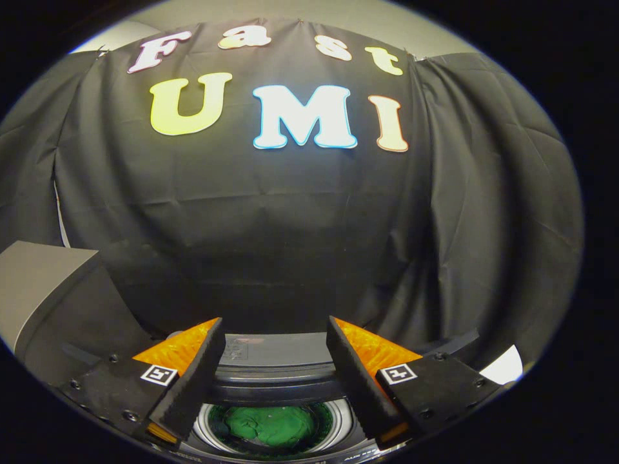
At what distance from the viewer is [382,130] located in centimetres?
71.4

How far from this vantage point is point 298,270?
801 millimetres

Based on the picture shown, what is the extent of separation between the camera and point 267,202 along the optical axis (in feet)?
2.30

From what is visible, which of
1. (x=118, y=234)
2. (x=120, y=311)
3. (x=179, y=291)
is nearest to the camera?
(x=120, y=311)

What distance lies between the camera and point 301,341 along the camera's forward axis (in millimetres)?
304

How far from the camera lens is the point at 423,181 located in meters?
0.78

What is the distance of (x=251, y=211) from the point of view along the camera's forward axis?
0.70 m

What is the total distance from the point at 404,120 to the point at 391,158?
0.23 meters

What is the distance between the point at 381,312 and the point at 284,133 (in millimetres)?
1037

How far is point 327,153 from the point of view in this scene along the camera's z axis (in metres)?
0.69

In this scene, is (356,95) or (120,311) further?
(356,95)

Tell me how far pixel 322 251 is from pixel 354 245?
138 mm

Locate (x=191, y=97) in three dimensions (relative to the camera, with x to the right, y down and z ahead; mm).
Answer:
(-392, -571, 517)

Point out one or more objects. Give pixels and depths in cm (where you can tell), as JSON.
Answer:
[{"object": "black cloth wall", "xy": [274, 220], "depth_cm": 72.1}, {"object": "drum", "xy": [342, 415]}, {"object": "grey slanted panel", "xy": [35, 284]}, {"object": "washing machine", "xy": [274, 371]}]

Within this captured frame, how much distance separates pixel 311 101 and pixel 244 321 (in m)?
1.05

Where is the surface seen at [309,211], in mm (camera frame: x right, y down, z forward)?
(2, -82, 740)

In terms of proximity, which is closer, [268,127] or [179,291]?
[268,127]

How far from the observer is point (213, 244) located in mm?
698
